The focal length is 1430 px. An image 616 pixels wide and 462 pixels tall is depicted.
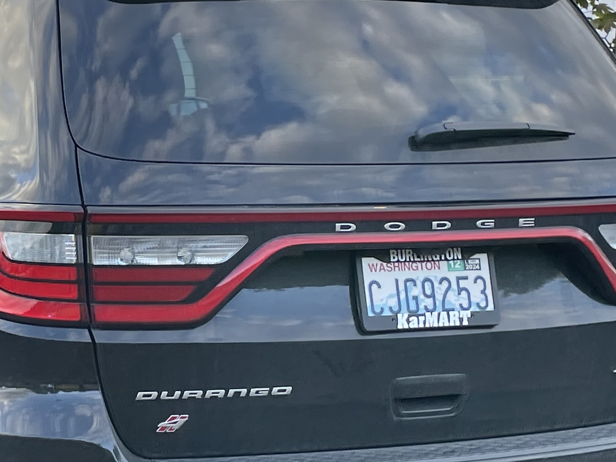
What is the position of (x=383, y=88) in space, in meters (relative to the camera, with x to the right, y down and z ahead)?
(0.17, -0.32, 3.22)

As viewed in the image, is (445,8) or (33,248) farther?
(445,8)

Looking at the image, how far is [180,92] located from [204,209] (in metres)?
0.30

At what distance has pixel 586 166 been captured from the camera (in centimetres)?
337

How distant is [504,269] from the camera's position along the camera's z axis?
3231mm

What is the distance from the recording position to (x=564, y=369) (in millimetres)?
3296

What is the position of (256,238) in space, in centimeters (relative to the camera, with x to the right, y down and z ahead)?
(-11, 1, 292)

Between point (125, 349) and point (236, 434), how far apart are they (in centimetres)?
30

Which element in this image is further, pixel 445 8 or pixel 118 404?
pixel 445 8

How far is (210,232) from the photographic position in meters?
2.89

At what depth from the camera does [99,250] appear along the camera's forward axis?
2.84 metres

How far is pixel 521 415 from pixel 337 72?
0.87 metres

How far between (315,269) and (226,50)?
518 mm

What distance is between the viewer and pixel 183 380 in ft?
9.46

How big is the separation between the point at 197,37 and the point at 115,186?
0.43 meters

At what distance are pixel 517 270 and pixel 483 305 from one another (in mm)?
136

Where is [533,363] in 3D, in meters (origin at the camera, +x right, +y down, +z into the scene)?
(0.50, 0.30, 3.24)

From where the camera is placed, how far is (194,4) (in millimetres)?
3154

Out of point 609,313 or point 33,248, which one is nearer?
point 33,248

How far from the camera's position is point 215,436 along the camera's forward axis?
9.64ft

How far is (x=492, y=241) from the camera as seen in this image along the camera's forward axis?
3.18 meters
